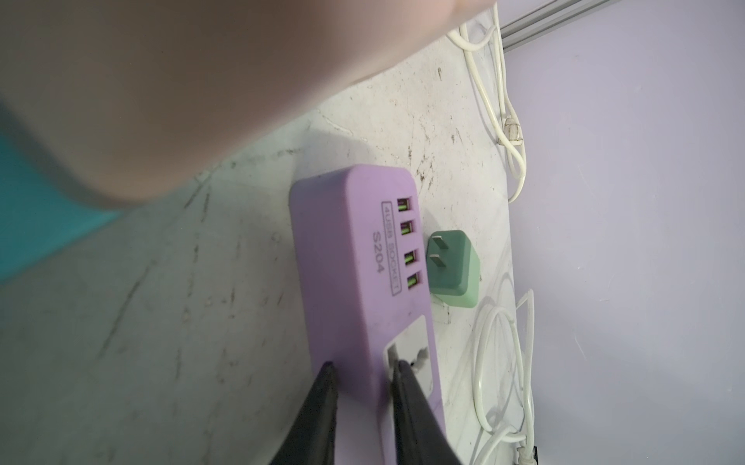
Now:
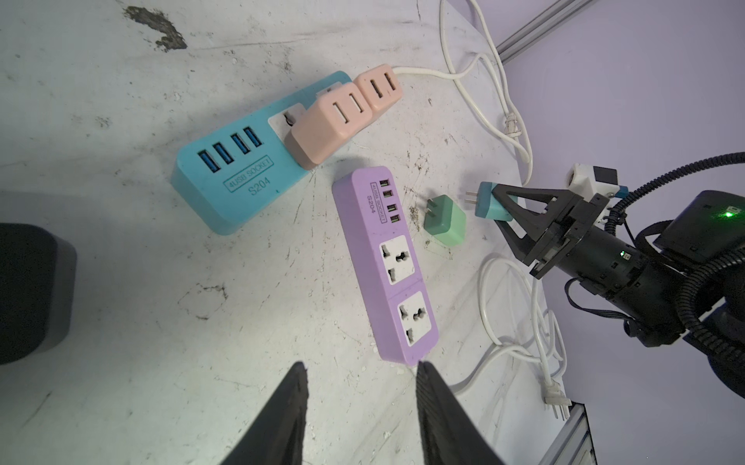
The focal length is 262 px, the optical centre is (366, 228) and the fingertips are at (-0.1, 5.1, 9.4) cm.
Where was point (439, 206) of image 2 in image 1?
[453, 250]
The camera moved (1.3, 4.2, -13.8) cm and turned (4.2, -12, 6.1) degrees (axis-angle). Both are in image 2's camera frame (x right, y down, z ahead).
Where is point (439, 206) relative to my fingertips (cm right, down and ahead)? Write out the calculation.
Match in image 1: (453, 250)
Lens distortion: small
Without the rotation = (453, 250) rotated by (-4.2, 12, -6.1) degrees = (524, 259)
Shift in x = 524 - 439 = 85 px
Pixels from centre = 524 - 366 = 158 px
Depth = (focal length * move right - pixels from centre * move ahead) / shift = (262 * 1.3 - 158 * (-13.8)) / 85 = (340.6 - (-2180.4)) / 85 = 2521 / 85 = 29.7 cm
Right of the camera = (x - centre x) * depth / focal length = (439 - 366) * 29.7 / 262 = 8.3 cm
Down from the camera = (y - centre y) * depth / focal length = (206 - 228) * 29.7 / 262 = -2.5 cm
From the fingertips = (right, down, depth) - fingertips = (8.3, -2.5, 29.7) - (-0.1, 5.1, 9.4) = (8.4, -7.6, 20.3) cm
Between the fingers? no
